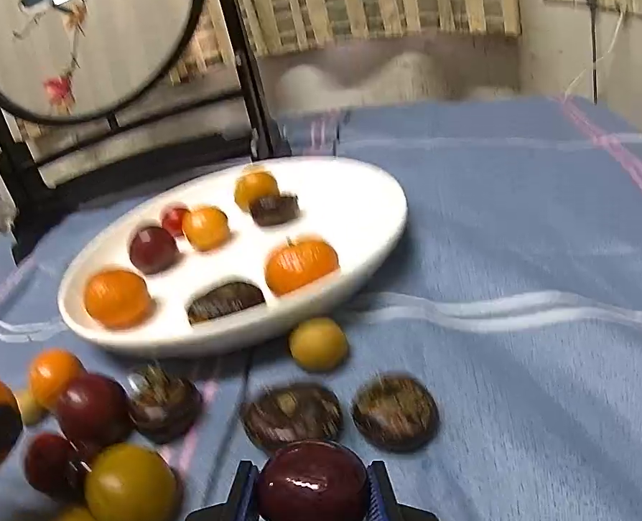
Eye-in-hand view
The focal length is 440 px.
Compute the depth of the surface at (x=342, y=156) in camera coordinates. (in mm) Roughly is fine. Leave out the unit. -> 491
For this image, determine the depth of the surface at (x=358, y=380). (in mm) Roughly is fine. Leave out the unit. -> 206
How far off is the cherry @ (x=312, y=499) from whoever took this picture in mm? Roughly is fine. Leave out the unit. -> 94
